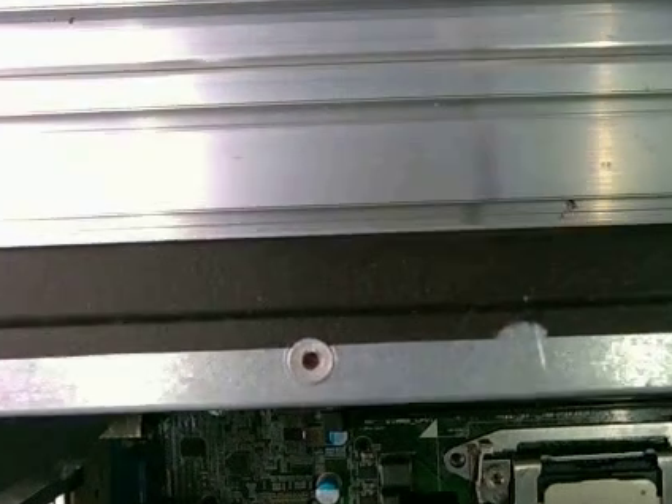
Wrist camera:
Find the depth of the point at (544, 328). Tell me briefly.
From the viewpoint of this photo, the point at (544, 328) is 6.6 cm away.
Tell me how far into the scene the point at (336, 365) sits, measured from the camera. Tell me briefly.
The camera sees the point at (336, 365) at a depth of 6.7 cm.
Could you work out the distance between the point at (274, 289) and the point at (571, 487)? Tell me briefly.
The estimated distance from the point at (571, 487) to the point at (274, 289) is 17.6 cm.
